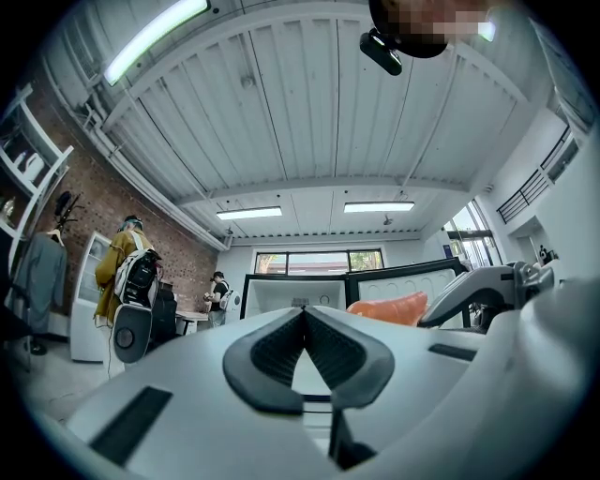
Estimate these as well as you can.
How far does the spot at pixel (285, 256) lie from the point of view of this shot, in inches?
about 157 inches

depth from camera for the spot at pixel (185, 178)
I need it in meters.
about 1.95 meters

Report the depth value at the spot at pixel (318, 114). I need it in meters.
about 1.25 meters

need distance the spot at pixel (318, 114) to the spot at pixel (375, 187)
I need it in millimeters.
about 1273 millimeters

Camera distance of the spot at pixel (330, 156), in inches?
about 68 inches

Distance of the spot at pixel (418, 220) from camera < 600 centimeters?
yes

